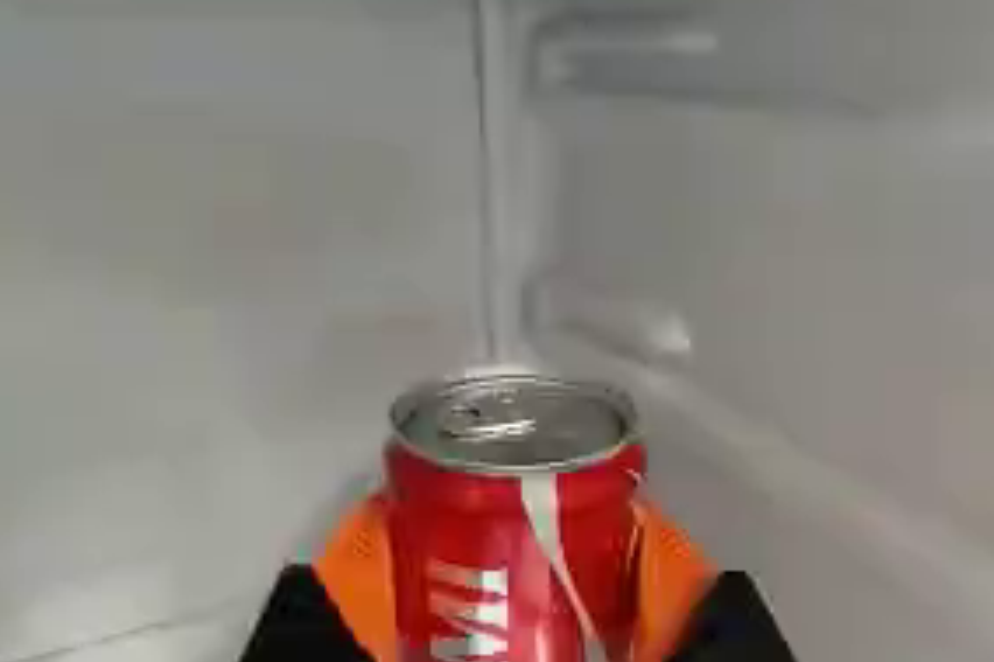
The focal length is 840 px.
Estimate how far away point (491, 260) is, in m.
0.317
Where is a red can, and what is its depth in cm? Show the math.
Location: (512, 625)
Edges: (397, 611), (631, 611)
Apparent size = 631 - 397 = 234 px
True size ≈ 3.8 cm
Depth = focal length · true size / apparent size = 840 · 3.8 / 234 = 13.6 cm
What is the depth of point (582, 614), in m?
0.133
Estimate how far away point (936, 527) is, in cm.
18.3
